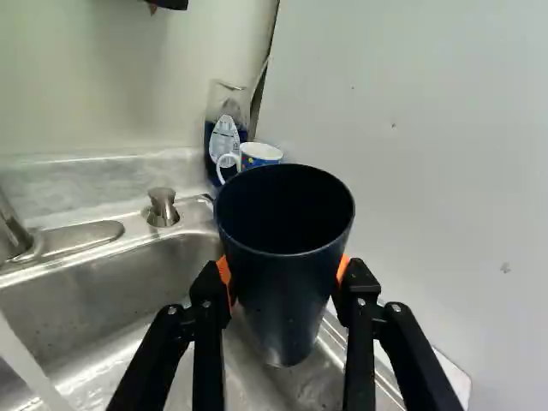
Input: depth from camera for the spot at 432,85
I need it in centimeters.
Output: ~24.4 centimeters
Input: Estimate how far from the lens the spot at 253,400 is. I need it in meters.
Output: ~0.360 meters
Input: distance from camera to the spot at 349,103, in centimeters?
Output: ~31.6 centimeters
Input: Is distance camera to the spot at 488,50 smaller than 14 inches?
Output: yes
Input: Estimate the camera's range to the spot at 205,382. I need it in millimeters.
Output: ~84 millimeters
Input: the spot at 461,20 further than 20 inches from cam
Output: no
